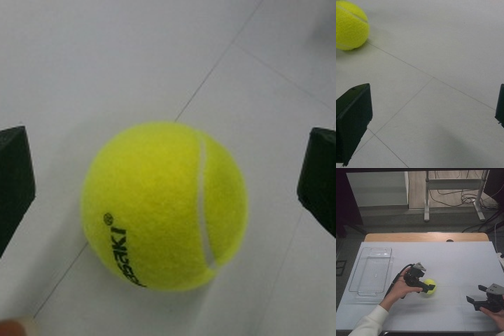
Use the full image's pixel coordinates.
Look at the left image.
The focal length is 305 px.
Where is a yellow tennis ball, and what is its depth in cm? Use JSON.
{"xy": [165, 206], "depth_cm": 9.4}
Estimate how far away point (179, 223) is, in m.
0.095
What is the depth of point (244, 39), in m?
0.226
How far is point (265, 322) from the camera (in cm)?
14.9
